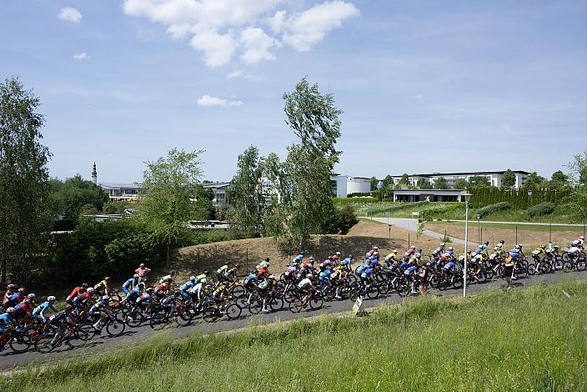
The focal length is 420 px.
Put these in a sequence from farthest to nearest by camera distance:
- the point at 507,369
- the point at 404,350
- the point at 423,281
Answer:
the point at 423,281, the point at 404,350, the point at 507,369

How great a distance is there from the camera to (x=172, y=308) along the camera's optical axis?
44.3 ft

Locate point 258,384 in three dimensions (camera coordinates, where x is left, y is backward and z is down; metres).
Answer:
(0.50, -6.08, 2.69)

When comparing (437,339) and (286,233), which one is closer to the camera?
(437,339)

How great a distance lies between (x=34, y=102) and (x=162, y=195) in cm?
814

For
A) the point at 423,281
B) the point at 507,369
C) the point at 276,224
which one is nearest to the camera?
the point at 507,369

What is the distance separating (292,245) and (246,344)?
16710 mm

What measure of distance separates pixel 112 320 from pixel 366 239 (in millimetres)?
19825

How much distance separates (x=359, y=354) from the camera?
743 centimetres

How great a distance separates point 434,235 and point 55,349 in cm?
3071

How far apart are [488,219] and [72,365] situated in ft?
157

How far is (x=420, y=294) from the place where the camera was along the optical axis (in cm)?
1609

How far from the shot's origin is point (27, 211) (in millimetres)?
21922

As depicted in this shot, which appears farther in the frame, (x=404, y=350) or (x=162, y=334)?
(x=162, y=334)

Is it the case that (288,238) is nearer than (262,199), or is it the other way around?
(288,238)

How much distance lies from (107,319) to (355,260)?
1636 cm

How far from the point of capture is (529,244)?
30.5 m

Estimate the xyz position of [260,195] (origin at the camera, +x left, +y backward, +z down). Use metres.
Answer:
(3.05, -39.22, -0.04)

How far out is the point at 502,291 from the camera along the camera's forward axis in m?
15.0

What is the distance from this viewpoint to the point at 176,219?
79.6ft

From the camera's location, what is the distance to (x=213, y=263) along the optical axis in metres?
25.8

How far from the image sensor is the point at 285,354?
26.6ft

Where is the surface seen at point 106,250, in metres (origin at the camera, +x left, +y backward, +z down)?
(10.15, -23.00, 2.96)
